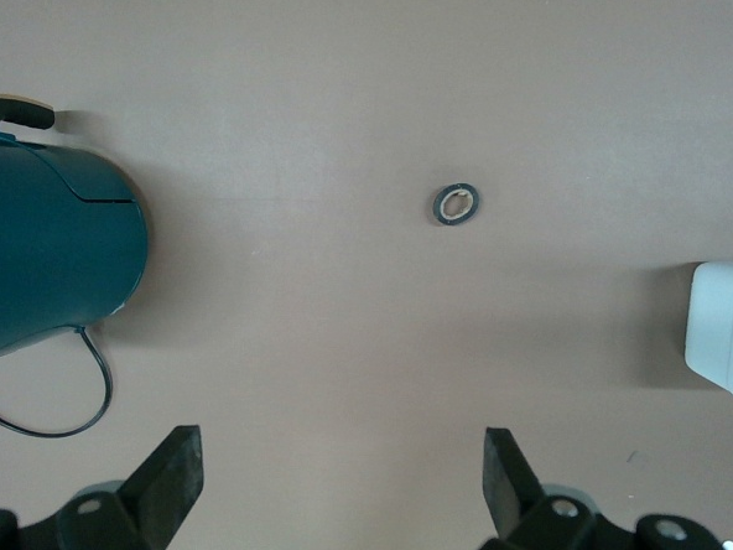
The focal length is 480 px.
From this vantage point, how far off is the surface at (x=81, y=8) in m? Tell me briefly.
Around 0.596 metres.
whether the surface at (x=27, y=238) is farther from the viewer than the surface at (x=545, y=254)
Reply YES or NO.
NO
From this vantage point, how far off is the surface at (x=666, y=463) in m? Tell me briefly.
0.631 metres or so.
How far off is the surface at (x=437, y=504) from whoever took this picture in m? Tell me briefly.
Roughly 0.658 metres.
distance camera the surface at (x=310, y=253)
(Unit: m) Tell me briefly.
Maybe 0.621 metres.
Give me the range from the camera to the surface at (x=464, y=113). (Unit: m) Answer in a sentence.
It's 0.588 metres away.
